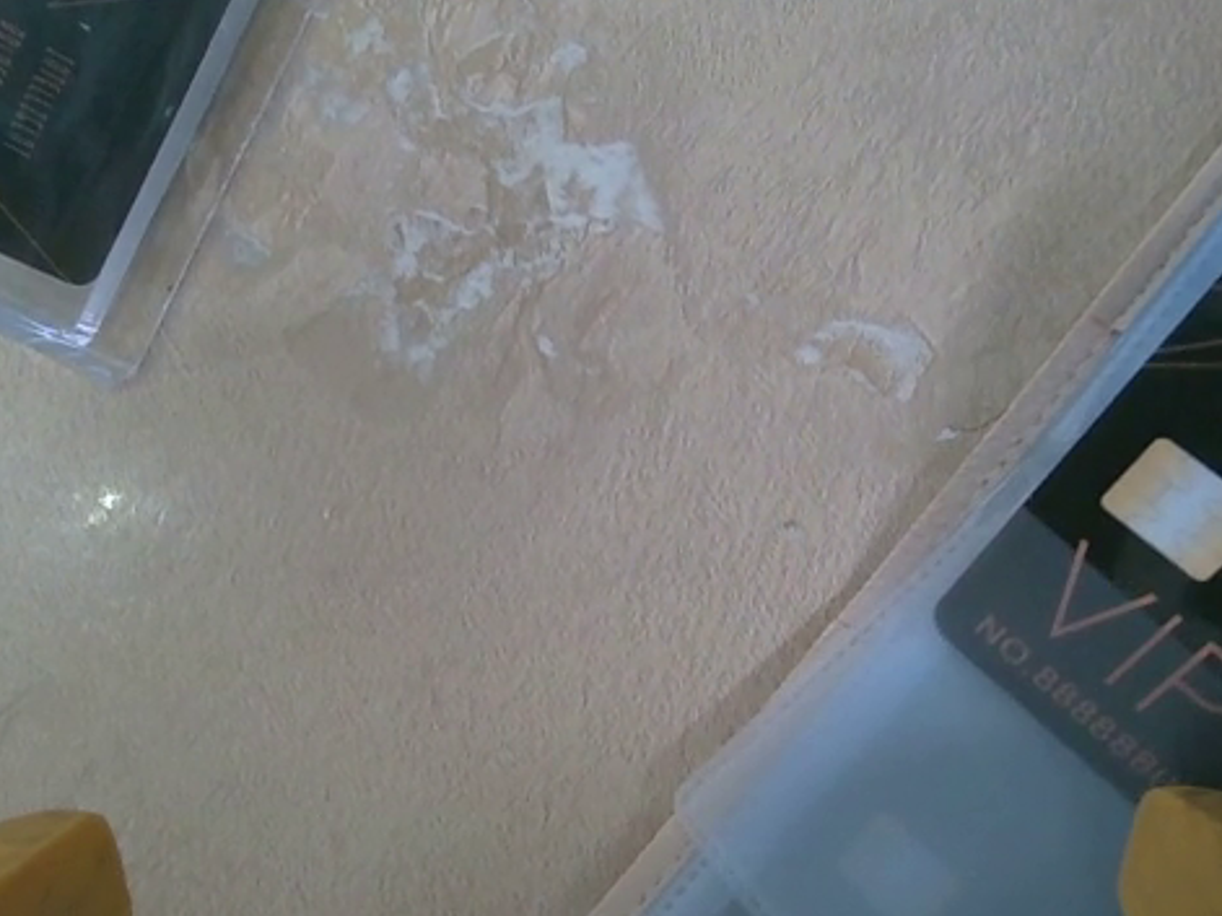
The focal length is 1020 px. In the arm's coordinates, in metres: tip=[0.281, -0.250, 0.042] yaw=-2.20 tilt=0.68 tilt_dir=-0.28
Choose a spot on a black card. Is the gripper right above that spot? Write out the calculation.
Black card: at (1212, 595)
Spot straight below the gripper: (672, 805)
Offset right in the picture ≈ 0.057 m
Offset up in the picture ≈ 0.023 m
Picture right, in the arm's axes = (cos(yaw), sin(yaw)) = (cos(-2.20), sin(-2.20)) = (-0.589, -0.808)
Picture up, in the arm's axes = (-sin(yaw), cos(yaw)) = (0.808, -0.589)
Move = offset right × picture right + offset up × picture up = 0.057 × (-0.589, -0.808) + 0.023 × (0.808, -0.589) = (-0.015, -0.060) m
Target = tip + move = (0.281, -0.250) + (-0.015, -0.060) = (0.266, -0.310) m
Distance to move = √((-0.015)² + (-0.060)²) = 0.062 m
Lined up (within 0.02 m)? 0.062 ≥ 0.02, so no
